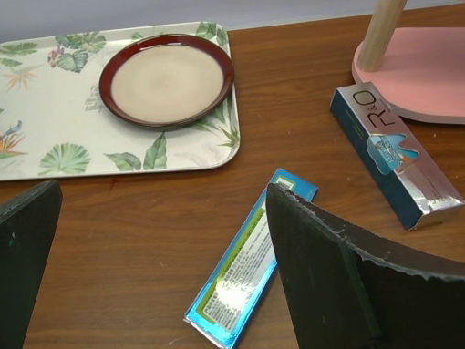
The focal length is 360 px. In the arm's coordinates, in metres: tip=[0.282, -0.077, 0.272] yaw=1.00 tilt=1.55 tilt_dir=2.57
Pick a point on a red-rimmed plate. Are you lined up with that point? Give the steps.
Red-rimmed plate: pixel (167, 80)
Spot straight below the gripper: (202, 319)
Error right in the picture ≈ -0.040 m
Error up in the picture ≈ 0.338 m
Picture right, in the arm's axes = (cos(yaw), sin(yaw)) = (cos(1.00), sin(1.00)) = (0.540, 0.841)
Picture up, in the arm's axes = (-sin(yaw), cos(yaw)) = (-0.841, 0.540)
Move = error right × picture right + error up × picture up = -0.040 × (0.540, 0.841) + 0.338 × (-0.841, 0.540) = (-0.306, 0.149) m
Goal = tip + move = (0.282, -0.077) + (-0.306, 0.149) = (-0.024, 0.072) m
Length of the move = √((-0.306)² + 0.149²) = 0.340 m
Lined up (within 0.02 m)? 0.340 ≥ 0.02, so no
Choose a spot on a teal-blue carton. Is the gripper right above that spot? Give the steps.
Teal-blue carton: pixel (418, 189)
Spot straight below the gripper: (202, 319)
Error right in the picture ≈ 0.229 m
Error up in the picture ≈ 0.111 m
Picture right, in the arm's axes = (cos(yaw), sin(yaw)) = (cos(1.00), sin(1.00)) = (0.540, 0.841)
Picture up, in the arm's axes = (-sin(yaw), cos(yaw)) = (-0.841, 0.540)
Move = error right × picture right + error up × picture up = 0.229 × (0.540, 0.841) + 0.111 × (-0.841, 0.540) = (0.030, 0.253) m
Goal = tip + move = (0.282, -0.077) + (0.030, 0.253) = (0.312, 0.176) m
Length of the move = √(0.030² + 0.253²) = 0.255 m
Lined up (within 0.02 m)? 0.255 ≥ 0.02, so no
